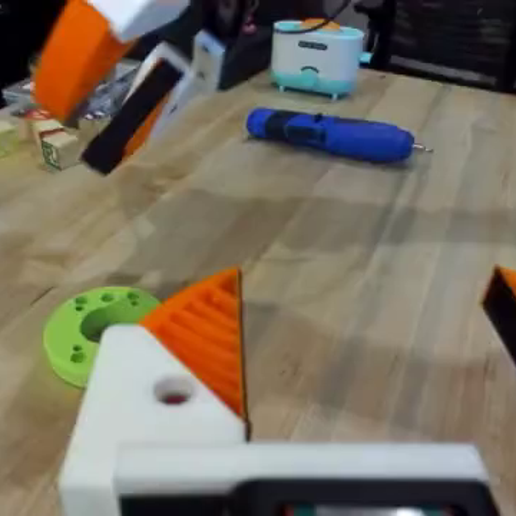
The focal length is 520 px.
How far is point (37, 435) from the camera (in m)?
0.319
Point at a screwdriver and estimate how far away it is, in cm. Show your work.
Position in the image: (333, 136)
Endpoints: (245, 123), (414, 147)
Apparent size = sqrt((414 - 245)**2 + (147 - 123)**2) = 171 px
Real size ~ 20.7 cm
Depth = focal length * real size / apparent size = 520 * 20.7 / 171 = 62.9 cm
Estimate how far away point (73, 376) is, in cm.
34.4
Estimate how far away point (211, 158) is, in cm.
62.6
